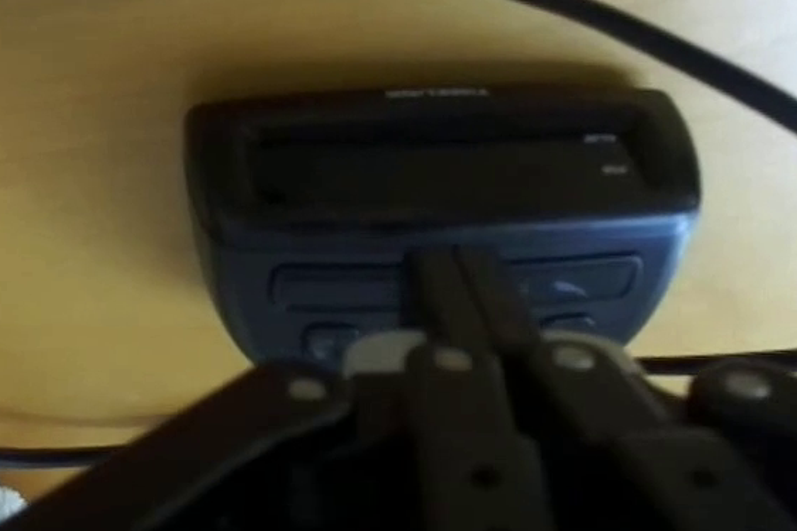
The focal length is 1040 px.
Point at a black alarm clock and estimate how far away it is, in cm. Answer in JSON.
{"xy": [446, 179], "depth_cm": 19.9}
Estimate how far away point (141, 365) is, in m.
0.256
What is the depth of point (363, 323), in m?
0.204
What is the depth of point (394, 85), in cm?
21.9
